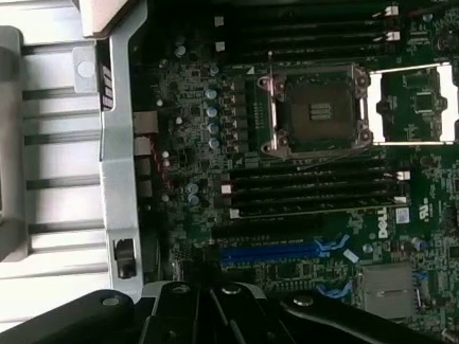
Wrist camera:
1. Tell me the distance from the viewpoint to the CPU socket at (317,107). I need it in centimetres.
~35 centimeters
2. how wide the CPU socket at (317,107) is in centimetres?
~8 centimeters
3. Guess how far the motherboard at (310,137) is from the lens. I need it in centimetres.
~35 centimeters
